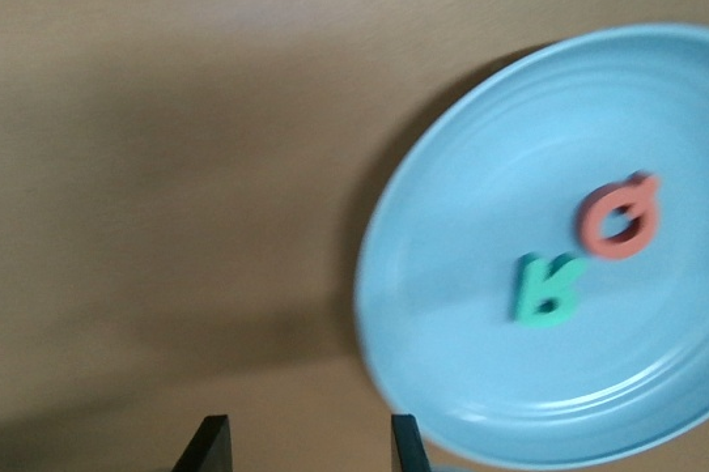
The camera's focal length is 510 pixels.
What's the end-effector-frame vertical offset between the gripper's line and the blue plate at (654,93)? 4.6 inches up
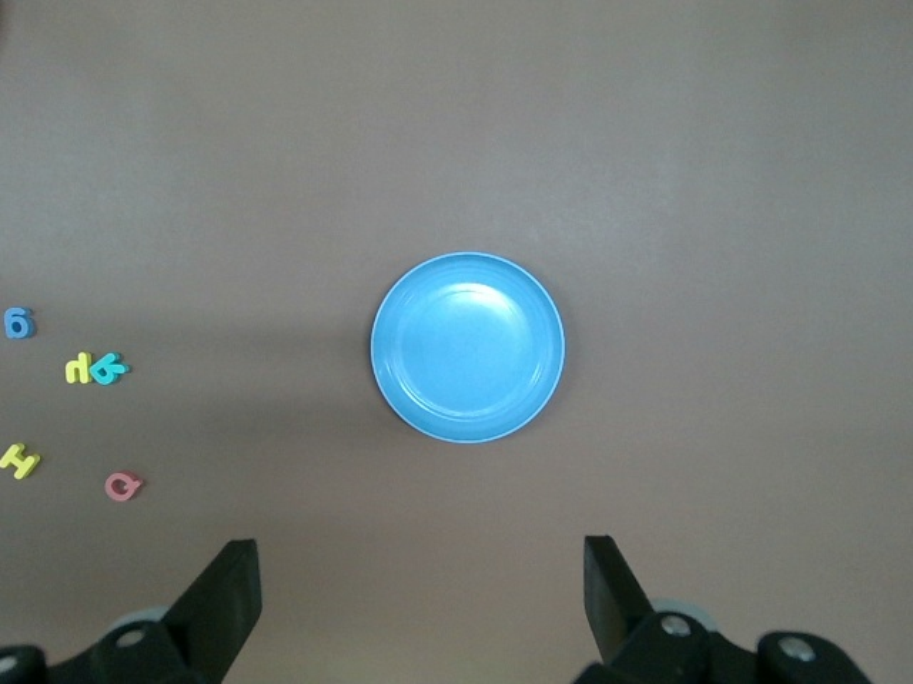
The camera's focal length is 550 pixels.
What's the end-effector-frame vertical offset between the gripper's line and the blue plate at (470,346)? 0.3 inches up
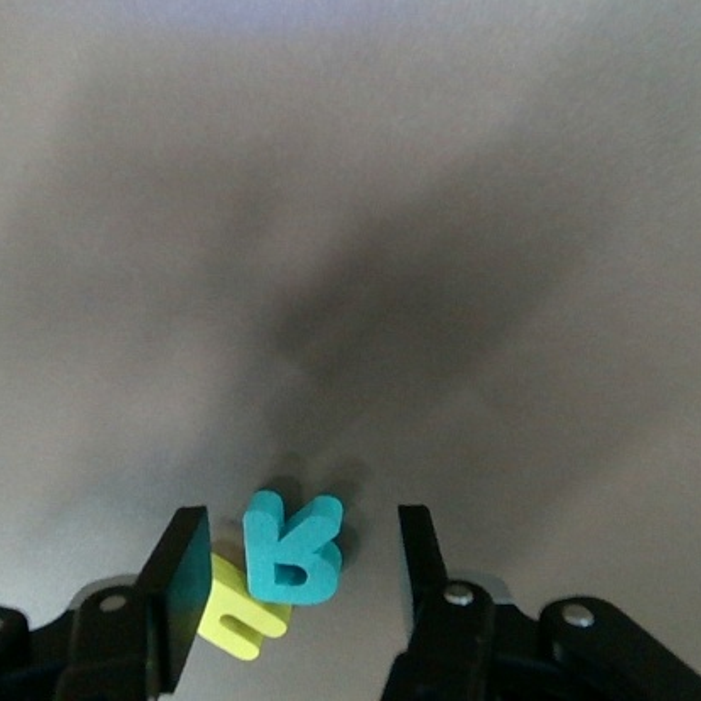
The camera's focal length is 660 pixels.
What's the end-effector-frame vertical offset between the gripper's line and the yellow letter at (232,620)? 1.5 inches down
